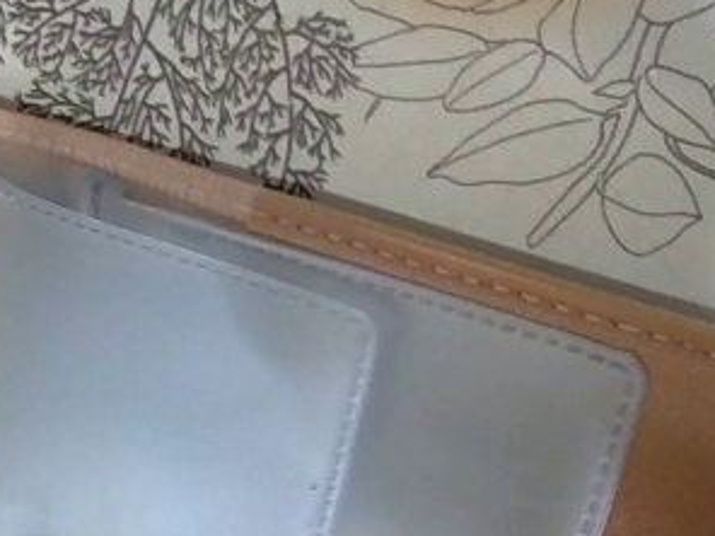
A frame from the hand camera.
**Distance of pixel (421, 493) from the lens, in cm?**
11

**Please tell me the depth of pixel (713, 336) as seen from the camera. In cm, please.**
10

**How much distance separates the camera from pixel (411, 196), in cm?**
11

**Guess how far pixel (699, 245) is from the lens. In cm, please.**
10

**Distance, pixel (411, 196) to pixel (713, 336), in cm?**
3

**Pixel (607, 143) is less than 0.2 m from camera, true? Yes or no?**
yes

